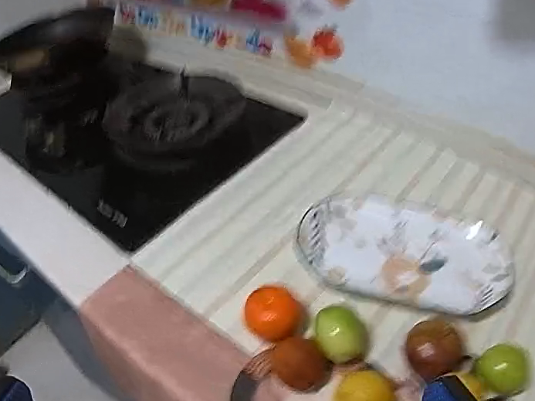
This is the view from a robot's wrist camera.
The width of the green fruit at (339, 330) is 2.1 in.
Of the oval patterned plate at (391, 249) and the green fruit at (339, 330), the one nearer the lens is the green fruit.
